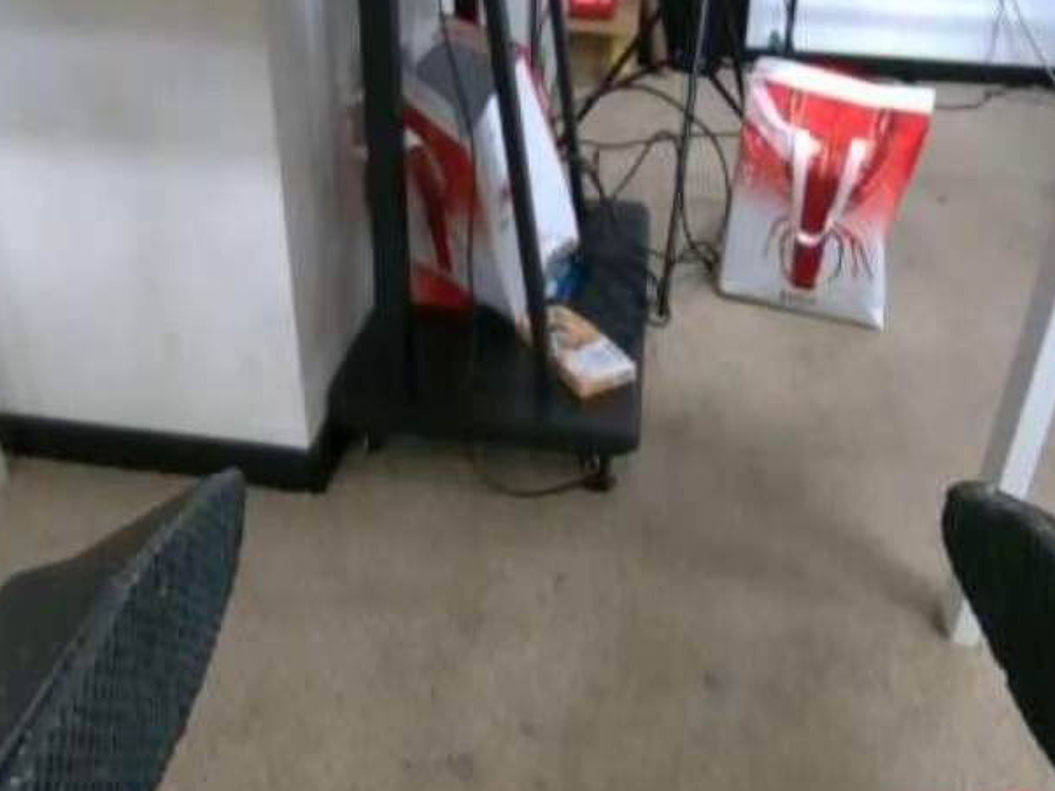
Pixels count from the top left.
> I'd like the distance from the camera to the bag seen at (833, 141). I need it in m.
The camera is 1.376 meters from the bag seen at (833, 141).
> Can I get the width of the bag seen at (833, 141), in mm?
About 259 millimeters, judging by the image.
